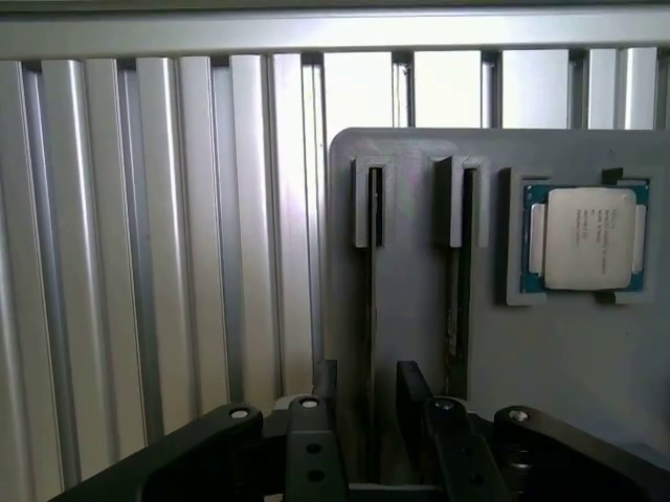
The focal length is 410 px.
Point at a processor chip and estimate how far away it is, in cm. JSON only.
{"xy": [582, 230], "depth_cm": 16.7}
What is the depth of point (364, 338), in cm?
18.4
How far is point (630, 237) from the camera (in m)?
0.169
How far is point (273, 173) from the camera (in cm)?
18.5
